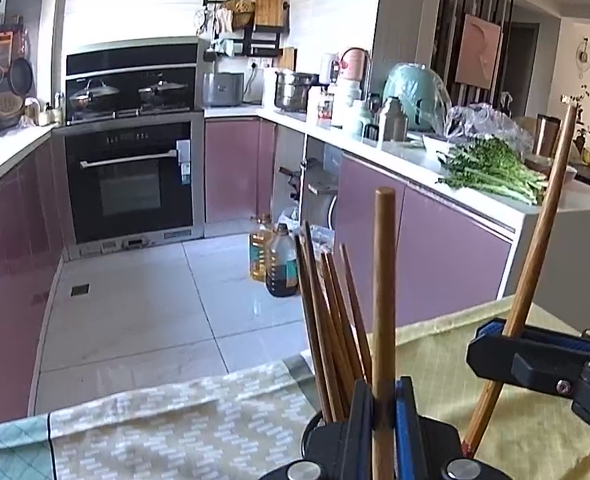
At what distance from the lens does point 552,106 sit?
12.545ft

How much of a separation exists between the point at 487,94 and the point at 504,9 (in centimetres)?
94.9

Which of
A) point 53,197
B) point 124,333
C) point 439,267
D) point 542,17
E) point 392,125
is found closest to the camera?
point 439,267

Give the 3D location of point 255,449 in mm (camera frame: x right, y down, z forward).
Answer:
(-42, 183, 333)

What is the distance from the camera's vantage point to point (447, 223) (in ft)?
3.162

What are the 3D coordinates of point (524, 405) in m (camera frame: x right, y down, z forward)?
(0.241, 0.175, 0.363)

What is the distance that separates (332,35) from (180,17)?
1086 mm

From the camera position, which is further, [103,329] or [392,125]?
[103,329]

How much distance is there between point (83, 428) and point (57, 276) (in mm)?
2030

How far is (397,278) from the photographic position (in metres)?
1.213

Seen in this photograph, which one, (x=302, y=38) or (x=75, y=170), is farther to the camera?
(x=302, y=38)

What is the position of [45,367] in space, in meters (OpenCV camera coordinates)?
(-1.046, 0.465, 1.400)

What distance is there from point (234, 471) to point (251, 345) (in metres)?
1.330

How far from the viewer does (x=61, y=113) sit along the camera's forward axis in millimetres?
2168

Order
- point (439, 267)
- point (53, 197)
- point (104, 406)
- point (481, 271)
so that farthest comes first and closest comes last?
point (53, 197), point (439, 267), point (481, 271), point (104, 406)

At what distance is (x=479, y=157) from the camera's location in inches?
36.71

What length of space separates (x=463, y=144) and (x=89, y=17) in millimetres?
2468

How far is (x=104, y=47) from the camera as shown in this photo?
7.200ft

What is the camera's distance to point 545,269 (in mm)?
821

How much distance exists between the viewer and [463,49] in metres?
3.217

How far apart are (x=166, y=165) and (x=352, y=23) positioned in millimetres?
1252

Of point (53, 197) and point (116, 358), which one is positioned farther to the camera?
point (53, 197)

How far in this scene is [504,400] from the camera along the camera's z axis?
37.1 cm
